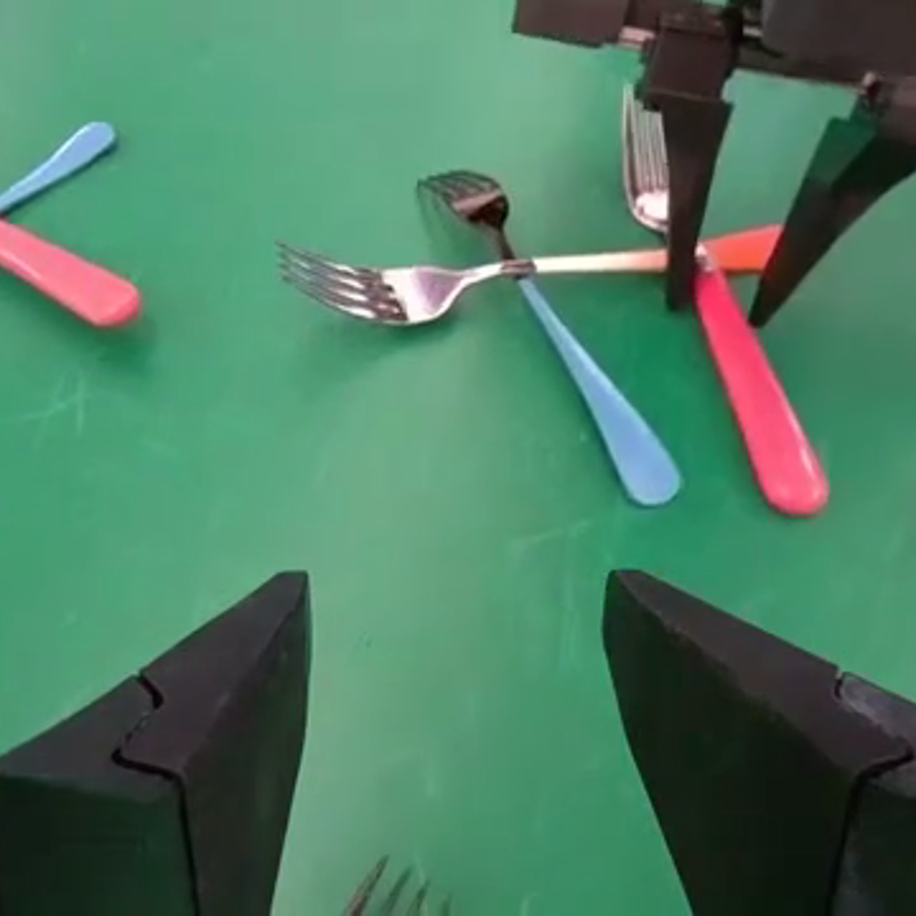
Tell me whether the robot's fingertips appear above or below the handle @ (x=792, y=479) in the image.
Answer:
Below
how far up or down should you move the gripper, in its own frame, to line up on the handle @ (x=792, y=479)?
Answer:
Down 34 mm
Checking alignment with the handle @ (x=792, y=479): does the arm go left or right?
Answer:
Right
